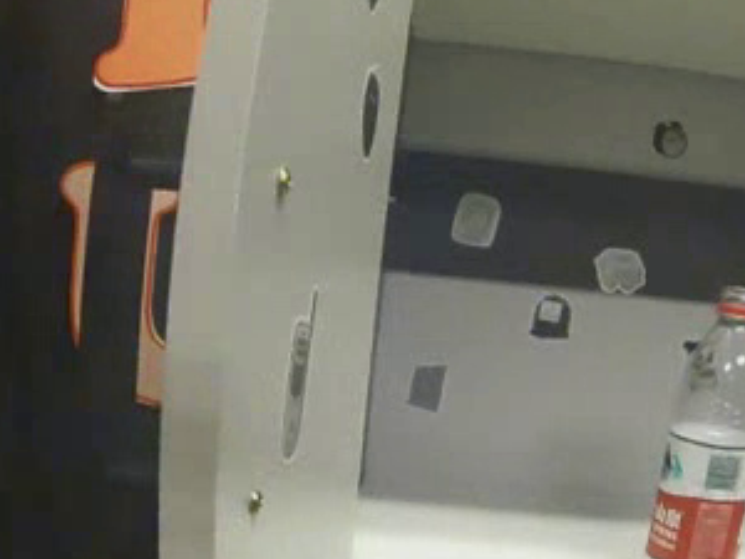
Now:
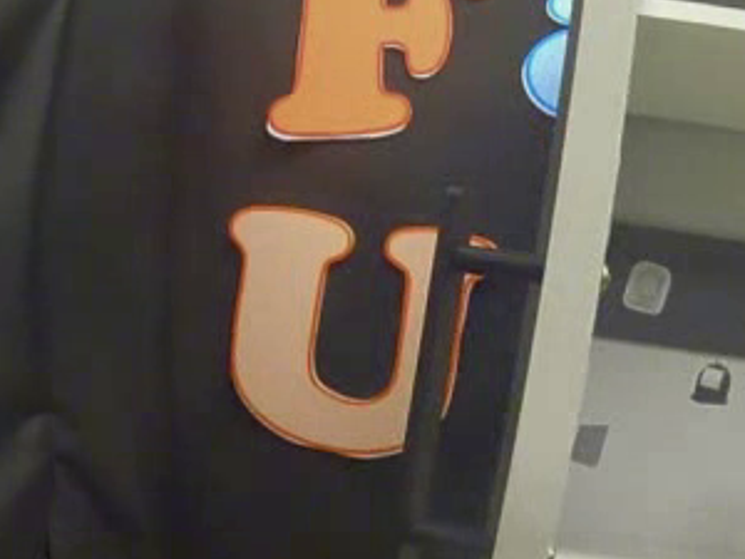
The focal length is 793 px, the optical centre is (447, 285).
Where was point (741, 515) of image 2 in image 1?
[592, 456]
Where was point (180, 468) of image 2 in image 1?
[33, 437]
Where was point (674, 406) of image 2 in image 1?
[512, 342]
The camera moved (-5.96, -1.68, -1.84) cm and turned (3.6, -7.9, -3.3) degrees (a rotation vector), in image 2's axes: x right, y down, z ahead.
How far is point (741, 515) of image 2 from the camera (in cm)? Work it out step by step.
In image 1: (592, 456)
Lens distortion: too large to triangulate
Depth ≈ 68.3 cm
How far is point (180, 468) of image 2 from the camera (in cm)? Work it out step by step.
In image 1: (33, 437)
Lens distortion: too large to triangulate
Depth ≈ 89.0 cm
